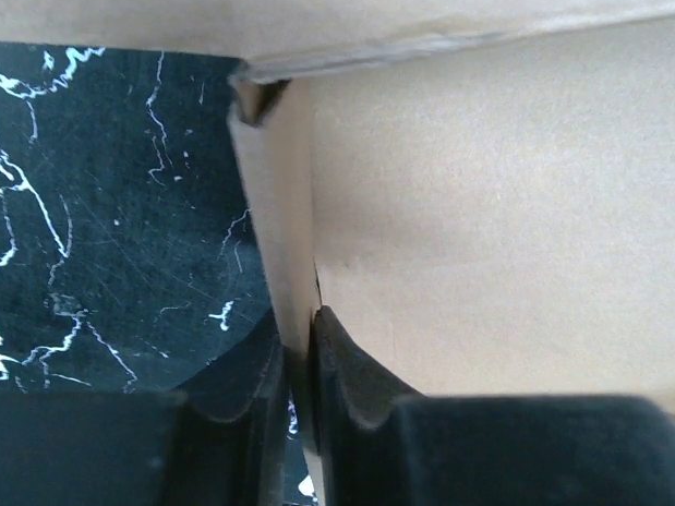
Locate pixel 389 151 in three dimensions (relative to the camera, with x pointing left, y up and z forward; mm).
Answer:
(-16, 31, 144)

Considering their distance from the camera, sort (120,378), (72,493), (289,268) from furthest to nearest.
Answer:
1. (120,378)
2. (289,268)
3. (72,493)

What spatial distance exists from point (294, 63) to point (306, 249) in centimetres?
5.2

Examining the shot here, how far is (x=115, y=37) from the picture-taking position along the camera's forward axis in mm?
125

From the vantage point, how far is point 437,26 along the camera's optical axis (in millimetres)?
123

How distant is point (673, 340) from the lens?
0.196 metres

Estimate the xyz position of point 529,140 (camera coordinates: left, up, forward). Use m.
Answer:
(-0.057, 0.034, 0.145)

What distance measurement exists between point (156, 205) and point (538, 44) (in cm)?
12.5

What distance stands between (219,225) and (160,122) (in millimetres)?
39

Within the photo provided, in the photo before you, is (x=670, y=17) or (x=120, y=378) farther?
(x=120, y=378)

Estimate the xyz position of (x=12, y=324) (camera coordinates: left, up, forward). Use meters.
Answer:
(0.135, -0.030, 0.186)

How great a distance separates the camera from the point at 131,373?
0.668 feet

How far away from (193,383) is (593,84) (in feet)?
0.432

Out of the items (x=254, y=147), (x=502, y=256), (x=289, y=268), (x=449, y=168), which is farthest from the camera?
(x=502, y=256)

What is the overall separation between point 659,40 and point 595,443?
138 mm

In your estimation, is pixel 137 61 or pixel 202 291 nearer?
pixel 137 61

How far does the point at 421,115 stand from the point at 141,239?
10.4 centimetres

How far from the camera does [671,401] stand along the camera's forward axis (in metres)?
0.220

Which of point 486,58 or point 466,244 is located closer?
point 486,58

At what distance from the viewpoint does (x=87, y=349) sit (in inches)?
7.66

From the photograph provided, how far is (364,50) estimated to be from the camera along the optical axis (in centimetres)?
12.4

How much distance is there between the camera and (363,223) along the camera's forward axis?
158mm

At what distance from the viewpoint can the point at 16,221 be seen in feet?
0.522
